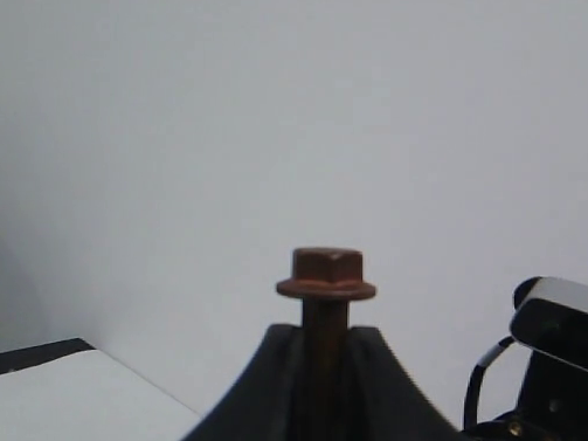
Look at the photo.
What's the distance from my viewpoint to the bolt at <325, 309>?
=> 11.4 cm
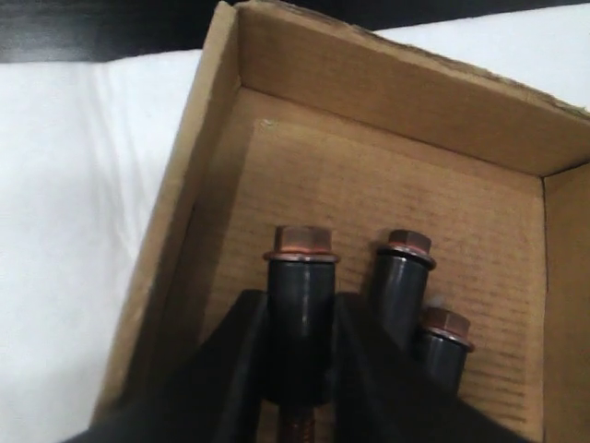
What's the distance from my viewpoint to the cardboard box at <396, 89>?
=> 16.1 cm
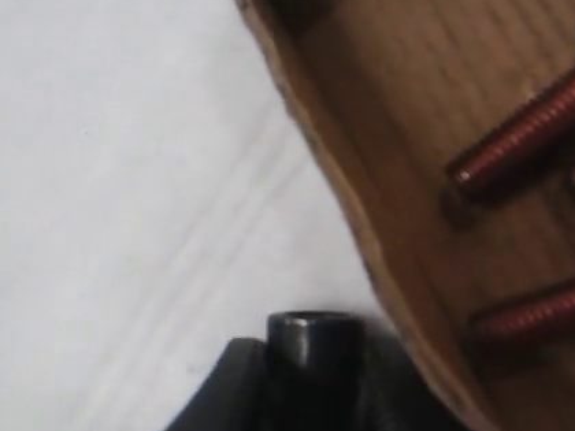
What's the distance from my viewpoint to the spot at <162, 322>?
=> 13.6 cm
